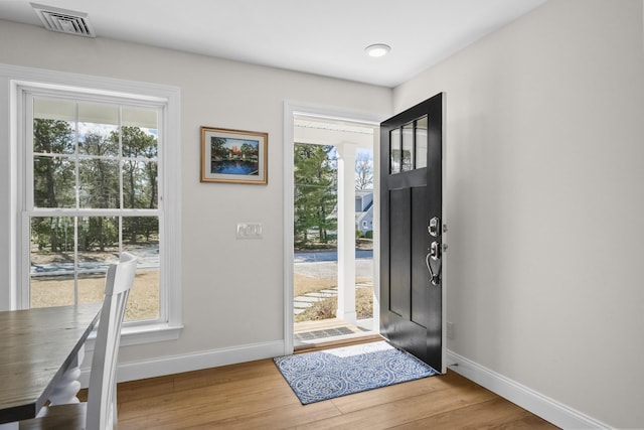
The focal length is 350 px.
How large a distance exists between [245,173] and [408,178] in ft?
4.36

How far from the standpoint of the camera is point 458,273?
2678mm

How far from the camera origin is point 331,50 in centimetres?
264

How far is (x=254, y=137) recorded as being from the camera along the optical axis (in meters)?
2.88

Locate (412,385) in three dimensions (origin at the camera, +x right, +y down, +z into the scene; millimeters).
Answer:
(625, 1180, 2443)

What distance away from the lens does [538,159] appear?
6.85ft

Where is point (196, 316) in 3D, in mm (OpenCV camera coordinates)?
(-961, 779, 2699)

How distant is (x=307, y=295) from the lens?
4801 millimetres

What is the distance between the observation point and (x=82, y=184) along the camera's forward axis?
98.6 inches

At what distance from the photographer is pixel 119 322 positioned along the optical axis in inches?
45.8

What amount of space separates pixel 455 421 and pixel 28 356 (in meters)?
2.05

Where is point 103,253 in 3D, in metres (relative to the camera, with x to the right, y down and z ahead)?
(-1.58, 0.28, 2.54)

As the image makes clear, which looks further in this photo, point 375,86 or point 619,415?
point 375,86

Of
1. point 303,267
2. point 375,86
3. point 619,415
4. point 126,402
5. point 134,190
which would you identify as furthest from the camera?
point 303,267

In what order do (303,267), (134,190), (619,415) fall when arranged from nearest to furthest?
(619,415) → (134,190) → (303,267)

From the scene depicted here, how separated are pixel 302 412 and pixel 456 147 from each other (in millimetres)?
2138

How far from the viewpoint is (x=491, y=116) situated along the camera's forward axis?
2395mm

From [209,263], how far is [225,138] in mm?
992

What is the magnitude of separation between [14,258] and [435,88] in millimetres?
3268

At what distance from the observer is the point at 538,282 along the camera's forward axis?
2.09 meters

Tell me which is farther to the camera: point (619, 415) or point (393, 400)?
point (393, 400)

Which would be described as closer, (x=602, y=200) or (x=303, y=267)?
(x=602, y=200)

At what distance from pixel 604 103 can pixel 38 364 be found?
2.55 metres
